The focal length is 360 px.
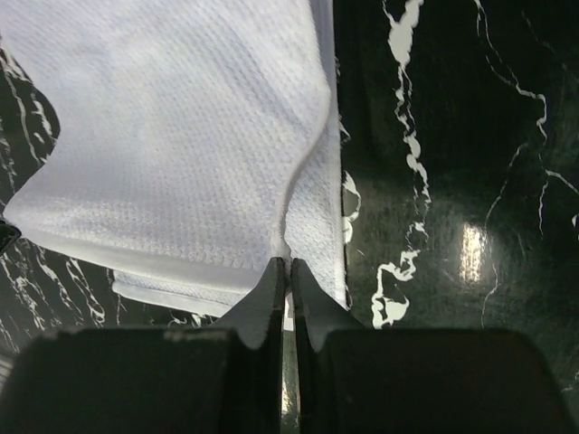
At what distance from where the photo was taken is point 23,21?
249 millimetres

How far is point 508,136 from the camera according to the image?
0.533 ft

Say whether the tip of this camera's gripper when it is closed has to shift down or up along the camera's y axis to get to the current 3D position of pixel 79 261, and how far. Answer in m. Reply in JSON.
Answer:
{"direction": "down", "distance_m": 0.024}

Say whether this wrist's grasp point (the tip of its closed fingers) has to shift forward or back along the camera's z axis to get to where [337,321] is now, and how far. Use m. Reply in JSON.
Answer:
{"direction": "back", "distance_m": 0.067}

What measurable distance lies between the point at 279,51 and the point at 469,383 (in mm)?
189

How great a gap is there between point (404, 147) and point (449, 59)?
45 millimetres

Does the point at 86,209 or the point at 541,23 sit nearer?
the point at 541,23

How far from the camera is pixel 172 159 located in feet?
0.799

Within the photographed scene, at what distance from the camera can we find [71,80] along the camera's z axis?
264mm

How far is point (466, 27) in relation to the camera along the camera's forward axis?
0.154 metres

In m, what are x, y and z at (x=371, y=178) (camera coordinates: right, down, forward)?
(0.044, -0.024, 0.199)

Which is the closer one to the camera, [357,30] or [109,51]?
[357,30]

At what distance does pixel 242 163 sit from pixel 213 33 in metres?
0.075

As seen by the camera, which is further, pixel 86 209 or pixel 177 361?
pixel 86 209

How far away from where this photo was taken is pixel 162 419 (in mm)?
29

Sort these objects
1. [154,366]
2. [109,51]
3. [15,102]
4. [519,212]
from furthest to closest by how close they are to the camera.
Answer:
[15,102] > [109,51] > [519,212] > [154,366]

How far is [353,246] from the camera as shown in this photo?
0.723ft

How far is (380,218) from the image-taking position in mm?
205

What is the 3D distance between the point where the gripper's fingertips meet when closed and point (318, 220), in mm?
78

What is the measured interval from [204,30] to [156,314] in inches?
10.18

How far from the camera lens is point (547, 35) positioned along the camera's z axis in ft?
0.470

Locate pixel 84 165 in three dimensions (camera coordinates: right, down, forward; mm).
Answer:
(-160, -43, 270)

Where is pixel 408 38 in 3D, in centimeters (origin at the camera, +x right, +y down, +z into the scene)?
(5.4, -8.6, 16.5)

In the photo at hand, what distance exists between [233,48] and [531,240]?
18.7 cm

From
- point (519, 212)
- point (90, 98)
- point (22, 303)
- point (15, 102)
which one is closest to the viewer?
point (519, 212)

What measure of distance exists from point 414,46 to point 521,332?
163 millimetres

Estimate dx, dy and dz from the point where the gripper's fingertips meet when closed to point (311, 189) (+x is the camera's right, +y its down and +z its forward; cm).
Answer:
(1.3, -3.8, 6.6)
